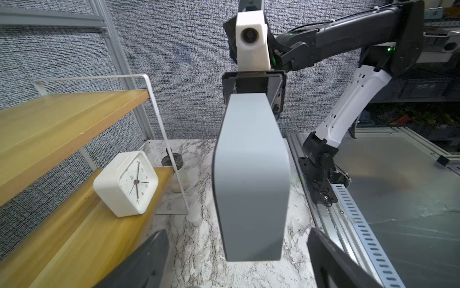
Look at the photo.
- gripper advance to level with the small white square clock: 137 mm.
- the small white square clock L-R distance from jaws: Left: 172 mm.
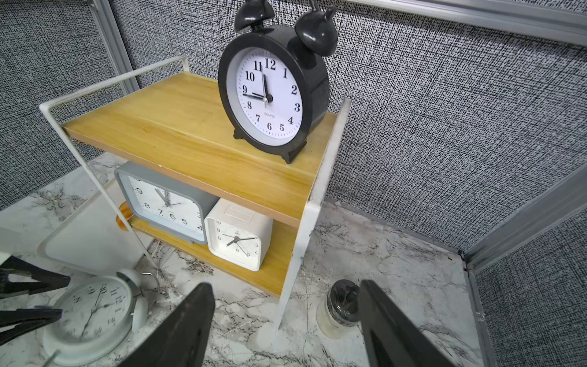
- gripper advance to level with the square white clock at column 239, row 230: 159 mm.
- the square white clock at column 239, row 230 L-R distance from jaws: Left: 66 mm.
